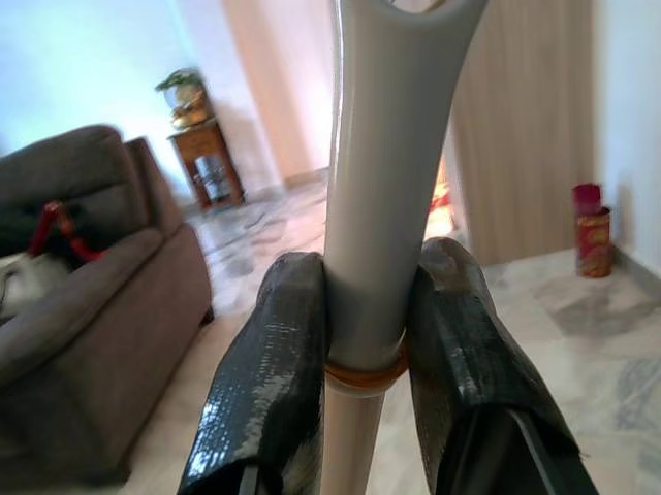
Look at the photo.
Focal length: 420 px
> Distance from camera to the broom handle near column 386, row 197: does it exceed 10 centimetres? Return a boolean.
false
> Nearer to camera: pixel column 596, row 18, or pixel column 26, row 364?
pixel column 26, row 364
> What distance separates the broom handle near column 386, row 197 from pixel column 367, row 461? Answer in centimetres.
around 9.4 centimetres
> How much depth separates pixel column 373, row 392 from pixel column 592, row 413? Answer in centimetres.
around 87.7 centimetres
> Depth to pixel column 356, row 358, please. Answer in centimetres.
around 9.3 centimetres
